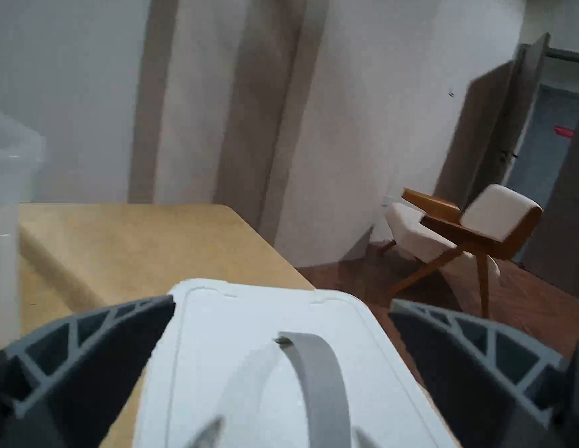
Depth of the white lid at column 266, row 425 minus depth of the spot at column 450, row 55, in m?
-2.16

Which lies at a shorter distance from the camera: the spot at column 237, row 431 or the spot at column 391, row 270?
spot at column 237, row 431

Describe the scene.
A white lid-like object with rounded corners and a curved handle sits between two dark gripper fingers, beside a light wooden table. A translucent item is partly visible at the left edge. In the background are a pale wall, a wooden chair with white cushions and an open door.

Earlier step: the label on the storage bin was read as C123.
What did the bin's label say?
The bin's label said C123.

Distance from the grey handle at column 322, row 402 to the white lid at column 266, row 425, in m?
0.05

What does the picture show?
A gripper's view of a white object with a curved handle near a wooden table, with a cushioned chair and a doorway in the background.

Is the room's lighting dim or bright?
Dim

